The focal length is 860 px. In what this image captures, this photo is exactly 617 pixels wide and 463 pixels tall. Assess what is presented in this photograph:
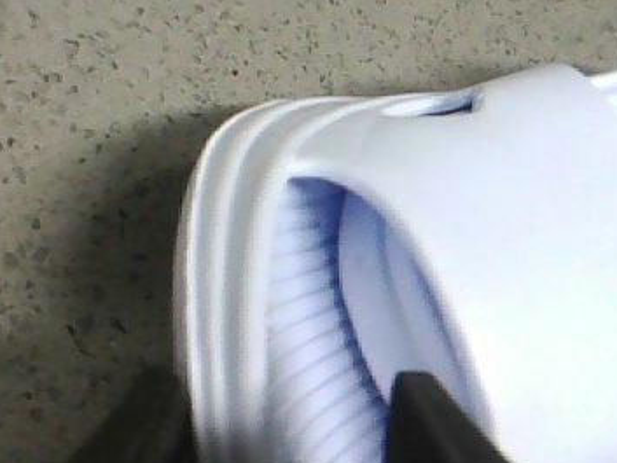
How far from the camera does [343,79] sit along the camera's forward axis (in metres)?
0.233

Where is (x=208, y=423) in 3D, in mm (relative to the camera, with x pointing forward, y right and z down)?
(119, -14, 26)

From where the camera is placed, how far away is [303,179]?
0.151 meters

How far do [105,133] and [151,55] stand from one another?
0.024 meters

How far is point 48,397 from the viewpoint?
0.157 metres

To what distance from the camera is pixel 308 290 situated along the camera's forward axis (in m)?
0.151

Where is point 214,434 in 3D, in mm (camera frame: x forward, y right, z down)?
(119, -13, 28)

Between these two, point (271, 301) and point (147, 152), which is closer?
point (271, 301)

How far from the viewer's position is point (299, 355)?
0.145 meters

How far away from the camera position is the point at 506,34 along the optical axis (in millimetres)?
295

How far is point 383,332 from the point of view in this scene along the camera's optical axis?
151 millimetres

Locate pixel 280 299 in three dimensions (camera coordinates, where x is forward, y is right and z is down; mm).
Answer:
(146, -5, 12)

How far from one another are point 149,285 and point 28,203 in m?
0.029

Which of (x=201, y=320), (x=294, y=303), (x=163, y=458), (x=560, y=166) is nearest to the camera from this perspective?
(x=163, y=458)

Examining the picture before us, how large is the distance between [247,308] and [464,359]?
0.036 meters

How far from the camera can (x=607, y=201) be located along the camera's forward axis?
0.544 ft

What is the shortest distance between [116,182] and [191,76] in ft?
0.116

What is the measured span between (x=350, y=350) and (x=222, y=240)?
0.118 feet

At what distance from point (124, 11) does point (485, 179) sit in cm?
9.0

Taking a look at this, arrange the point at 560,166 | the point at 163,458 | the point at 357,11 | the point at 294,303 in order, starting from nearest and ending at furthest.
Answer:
1. the point at 163,458
2. the point at 294,303
3. the point at 560,166
4. the point at 357,11

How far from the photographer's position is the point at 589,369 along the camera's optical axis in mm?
149

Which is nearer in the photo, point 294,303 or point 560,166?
point 294,303

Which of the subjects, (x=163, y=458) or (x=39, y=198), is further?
(x=39, y=198)
